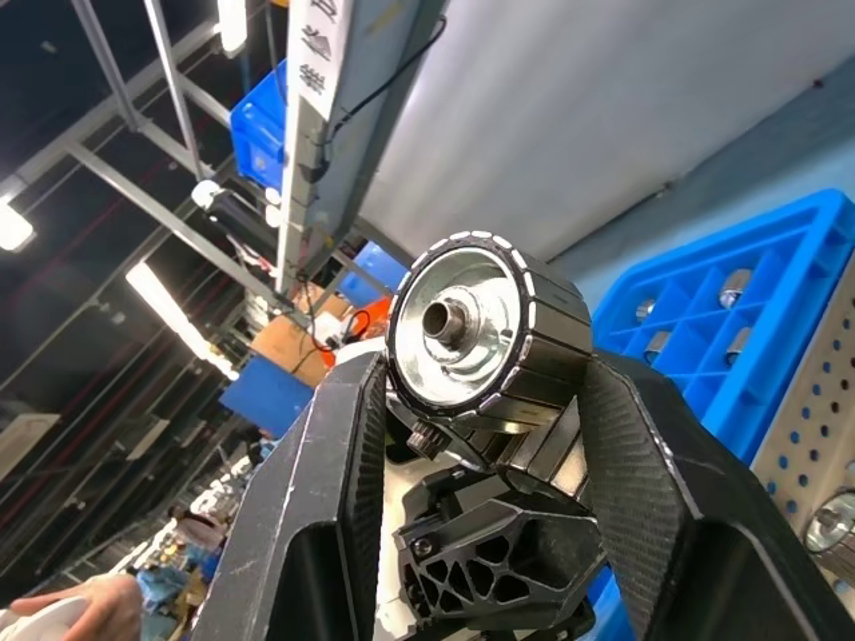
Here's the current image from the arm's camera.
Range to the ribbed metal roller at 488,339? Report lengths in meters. about 0.099 meters
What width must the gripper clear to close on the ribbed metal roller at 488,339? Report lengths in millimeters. about 43 millimeters
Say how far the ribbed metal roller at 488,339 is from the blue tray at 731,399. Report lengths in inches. about 9.0 inches
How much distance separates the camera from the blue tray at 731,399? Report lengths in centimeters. about 27.1 centimeters
